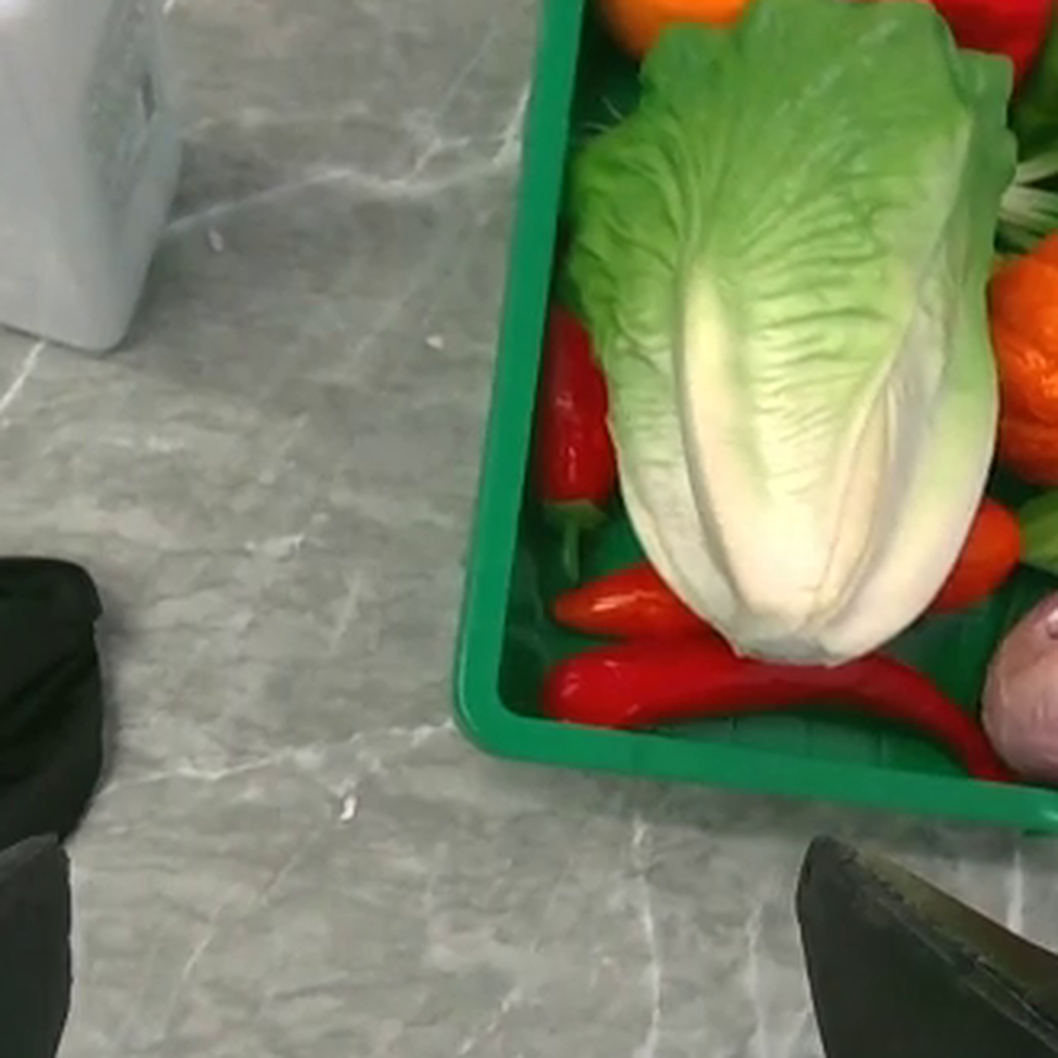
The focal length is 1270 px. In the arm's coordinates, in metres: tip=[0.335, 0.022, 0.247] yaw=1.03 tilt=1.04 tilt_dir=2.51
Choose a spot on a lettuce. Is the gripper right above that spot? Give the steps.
Lettuce: at (792, 300)
Going straight down, the gripper lands at: (350, 896)
Error right in the picture ≈ 0.101 m
Error up in the picture ≈ 0.143 m
Picture right, in the arm's axes = (cos(yaw), sin(yaw)) = (cos(1.03), sin(1.03)) = (0.515, 0.857)
Picture up, in the arm's axes = (-sin(yaw), cos(yaw)) = (-0.857, 0.515)
Move = error right × picture right + error up × picture up = 0.101 × (0.515, 0.857) + 0.143 × (-0.857, 0.515) = (-0.071, 0.160) m
Goal = tip + move = (0.335, 0.022) + (-0.071, 0.160) = (0.264, 0.182) m
Distance to move = √((-0.071)² + 0.160²) = 0.175 m
Lined up (within 0.02 m)? 0.175 ≥ 0.02, so no
